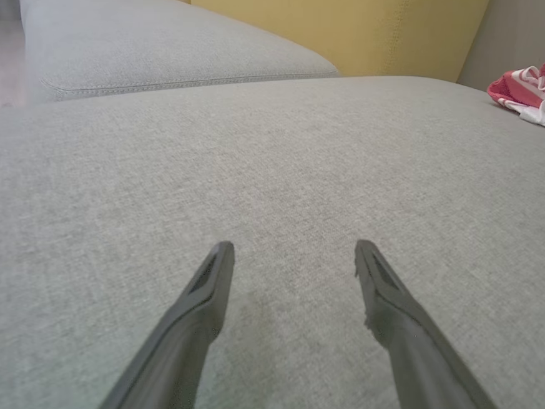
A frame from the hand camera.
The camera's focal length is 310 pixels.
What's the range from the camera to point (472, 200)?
17.5 cm
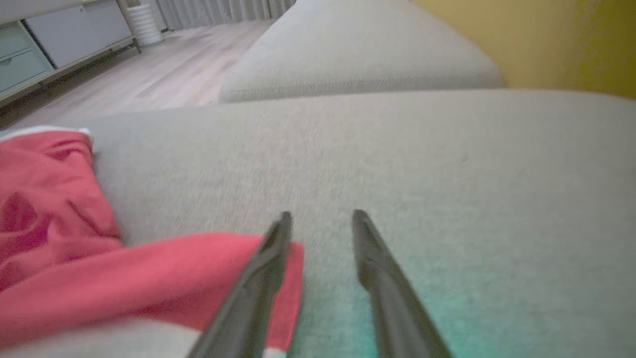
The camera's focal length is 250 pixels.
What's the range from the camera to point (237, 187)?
16.8 cm
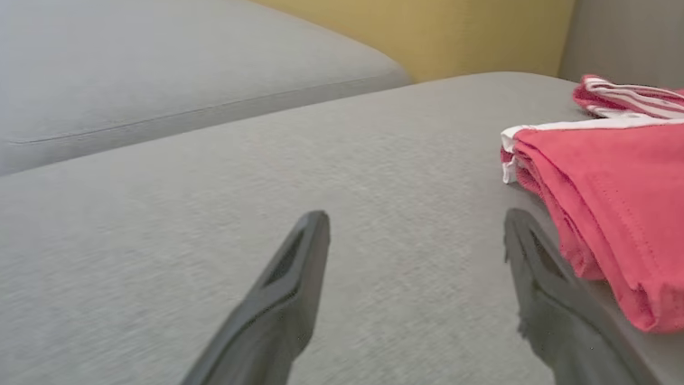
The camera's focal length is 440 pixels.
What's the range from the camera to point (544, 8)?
71.3 cm
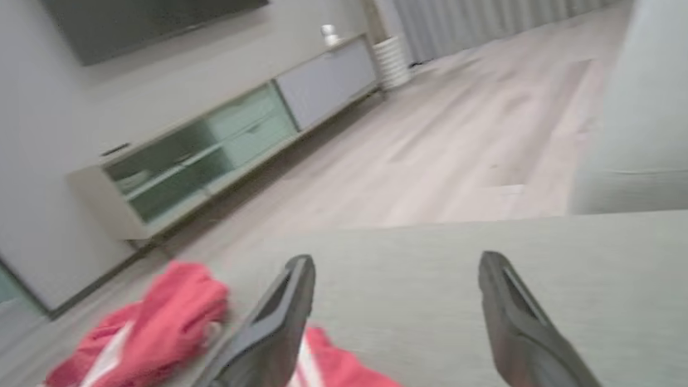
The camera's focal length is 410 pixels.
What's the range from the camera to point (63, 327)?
176.2 cm
